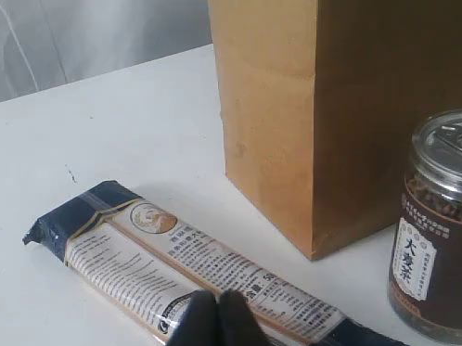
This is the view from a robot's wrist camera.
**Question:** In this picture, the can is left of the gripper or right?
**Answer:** From what I can see, right.

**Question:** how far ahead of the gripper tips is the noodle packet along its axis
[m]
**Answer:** Estimated 0.171 m.

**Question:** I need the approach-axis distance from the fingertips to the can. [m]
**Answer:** It's 0.104 m.

